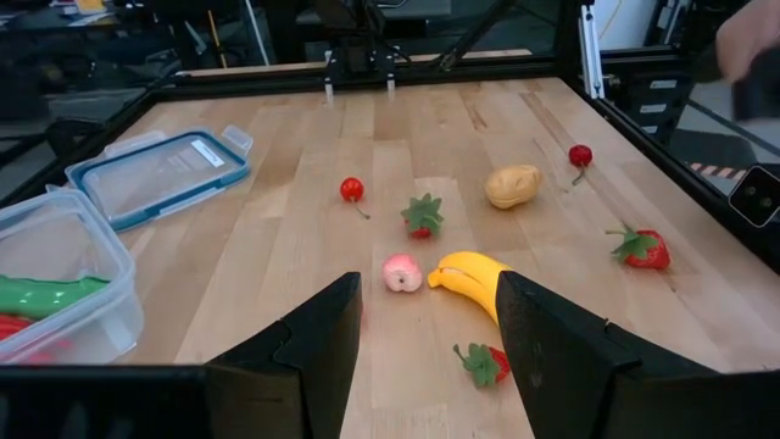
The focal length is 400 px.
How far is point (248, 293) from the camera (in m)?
0.326
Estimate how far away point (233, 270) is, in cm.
34.9
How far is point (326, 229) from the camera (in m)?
0.387
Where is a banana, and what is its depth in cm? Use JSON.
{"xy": [467, 273], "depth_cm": 29.5}
